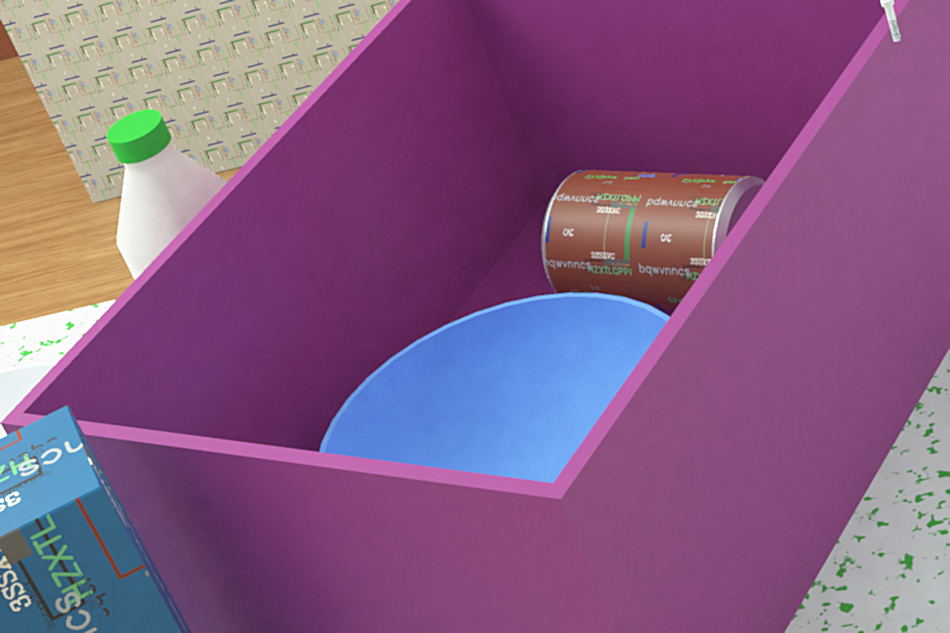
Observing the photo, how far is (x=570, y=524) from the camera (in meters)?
0.878

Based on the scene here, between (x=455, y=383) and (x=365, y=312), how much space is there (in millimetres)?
79

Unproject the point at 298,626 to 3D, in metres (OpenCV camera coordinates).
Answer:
(-0.077, 0.136, 1.027)

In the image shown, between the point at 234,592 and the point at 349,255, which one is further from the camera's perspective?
the point at 349,255

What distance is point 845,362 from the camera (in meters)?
1.054

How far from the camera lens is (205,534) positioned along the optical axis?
101.7cm

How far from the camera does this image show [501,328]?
1187 mm

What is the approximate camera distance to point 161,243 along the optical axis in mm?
1193

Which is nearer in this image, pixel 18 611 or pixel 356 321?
pixel 18 611

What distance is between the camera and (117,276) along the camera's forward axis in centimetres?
327.4

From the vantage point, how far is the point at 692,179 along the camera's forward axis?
1.199 m

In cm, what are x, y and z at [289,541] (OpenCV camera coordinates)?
(-7.8, 9.5, 98.5)

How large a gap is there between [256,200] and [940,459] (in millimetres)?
356

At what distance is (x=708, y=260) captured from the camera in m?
1.169

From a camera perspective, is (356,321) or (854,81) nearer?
(854,81)

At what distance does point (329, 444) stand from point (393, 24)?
0.243 meters

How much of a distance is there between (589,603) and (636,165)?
1.485ft
